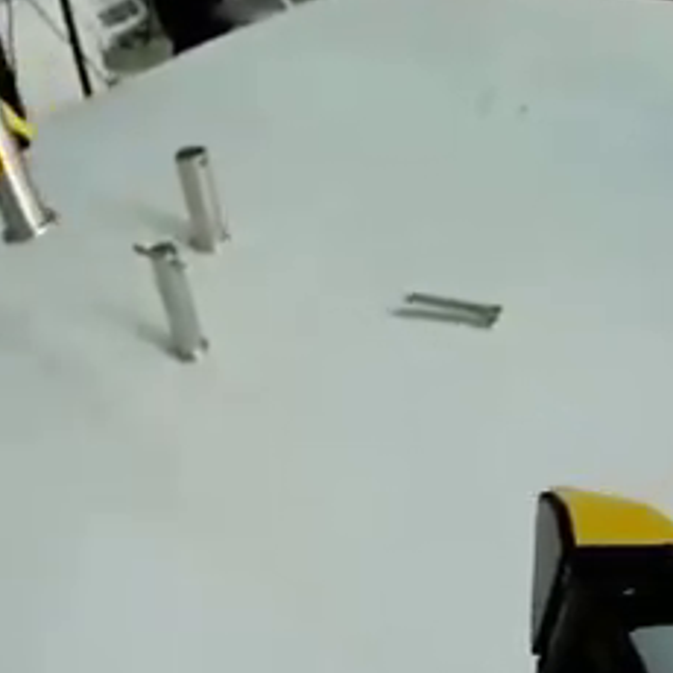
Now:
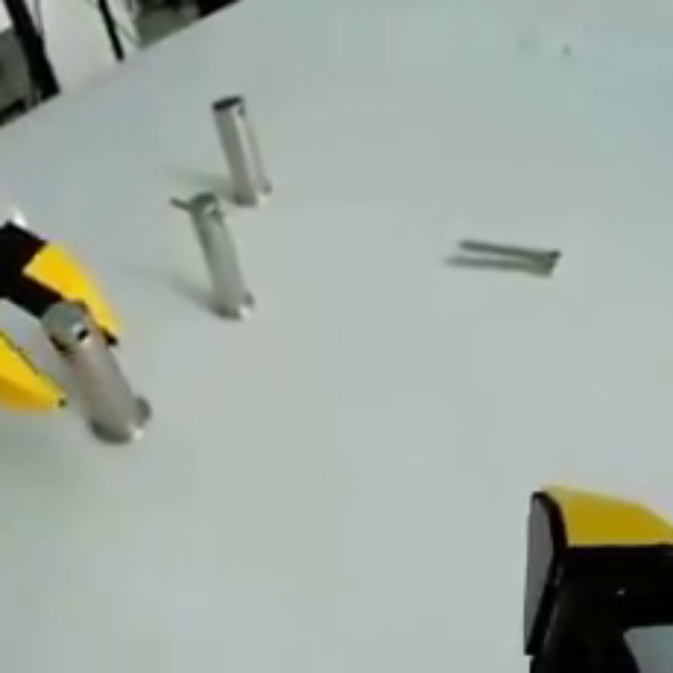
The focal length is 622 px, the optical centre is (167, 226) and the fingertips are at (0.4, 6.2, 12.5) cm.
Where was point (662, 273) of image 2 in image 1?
[605, 327]
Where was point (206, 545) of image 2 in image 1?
[163, 576]
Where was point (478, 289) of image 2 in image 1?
[425, 342]
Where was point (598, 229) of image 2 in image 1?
[544, 284]
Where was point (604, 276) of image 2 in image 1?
[550, 327]
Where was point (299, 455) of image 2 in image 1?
[250, 495]
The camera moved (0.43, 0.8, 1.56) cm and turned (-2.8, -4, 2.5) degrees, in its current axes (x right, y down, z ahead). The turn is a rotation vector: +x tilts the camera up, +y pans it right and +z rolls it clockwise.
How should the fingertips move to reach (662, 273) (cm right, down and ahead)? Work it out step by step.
In image 1: (605, 327)
Lens distortion: too large to triangulate
Depth by eye: about 21.8 cm
Right of the camera: about 22.7 cm
Down from the camera: about 2.2 cm
From the fingertips = (right, down, depth) - fingertips = (22.7, 2.2, 21.8) - (0.4, 6.2, 12.5) = (22.3, -4.0, 9.3) cm
Would the fingertips close on that exact spot? no
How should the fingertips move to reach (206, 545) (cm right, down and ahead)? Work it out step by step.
In image 1: (163, 576)
Lens distortion: too large to triangulate
Depth by eye: about 19.6 cm
Right of the camera: about 1.3 cm
Down from the camera: about 11.1 cm
From the fingertips = (right, down, depth) - fingertips = (1.3, 11.1, 19.6) - (0.4, 6.2, 12.5) = (0.9, 4.9, 7.1) cm
Would the fingertips close on that exact spot? no
